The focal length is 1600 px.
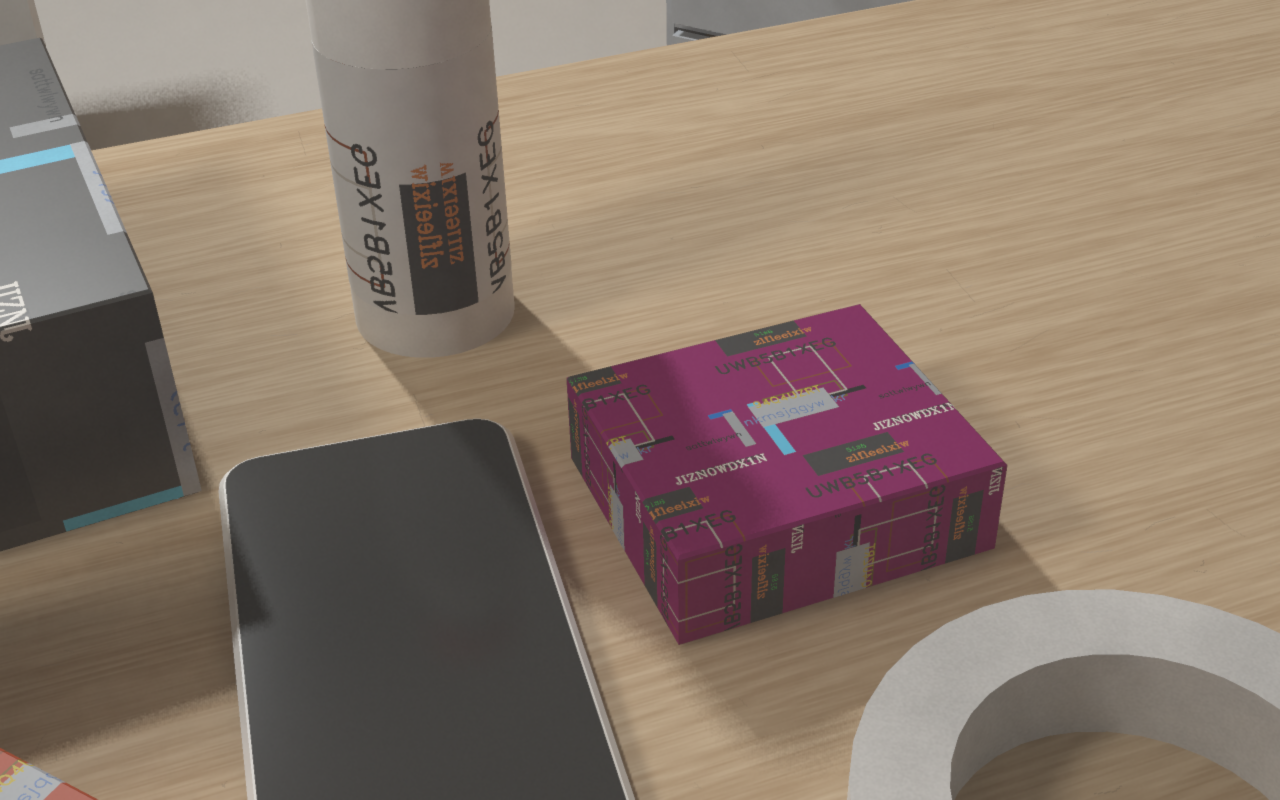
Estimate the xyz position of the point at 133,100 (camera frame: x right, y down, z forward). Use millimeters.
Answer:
(-641, -379, 2030)

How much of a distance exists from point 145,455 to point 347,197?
0.295 feet

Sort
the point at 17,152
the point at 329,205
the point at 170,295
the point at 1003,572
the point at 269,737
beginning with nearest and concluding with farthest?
the point at 269,737 < the point at 1003,572 < the point at 17,152 < the point at 170,295 < the point at 329,205

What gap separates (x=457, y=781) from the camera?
0.33m

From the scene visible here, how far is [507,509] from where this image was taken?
0.40 meters

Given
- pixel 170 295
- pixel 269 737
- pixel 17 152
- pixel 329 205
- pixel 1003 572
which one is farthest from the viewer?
pixel 329 205

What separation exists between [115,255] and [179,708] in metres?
0.11

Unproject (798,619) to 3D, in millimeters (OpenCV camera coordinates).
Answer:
(37, 52, 376)

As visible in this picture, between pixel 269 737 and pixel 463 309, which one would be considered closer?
pixel 269 737

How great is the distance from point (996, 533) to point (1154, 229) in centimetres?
16.7

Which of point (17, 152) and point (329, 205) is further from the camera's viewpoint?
point (329, 205)

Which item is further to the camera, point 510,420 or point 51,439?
point 510,420

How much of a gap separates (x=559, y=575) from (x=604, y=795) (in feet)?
0.22

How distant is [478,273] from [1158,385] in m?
0.19

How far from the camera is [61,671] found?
368mm

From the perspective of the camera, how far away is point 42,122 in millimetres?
448

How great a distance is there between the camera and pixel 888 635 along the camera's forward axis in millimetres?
372

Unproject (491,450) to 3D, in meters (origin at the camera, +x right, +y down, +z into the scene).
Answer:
(-0.038, 0.013, 0.416)

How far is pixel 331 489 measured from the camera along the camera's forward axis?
405mm

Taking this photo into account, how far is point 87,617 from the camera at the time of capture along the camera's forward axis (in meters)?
0.38

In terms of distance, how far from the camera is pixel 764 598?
371 mm

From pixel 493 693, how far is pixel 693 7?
3.835 ft

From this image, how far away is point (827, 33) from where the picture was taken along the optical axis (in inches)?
24.86
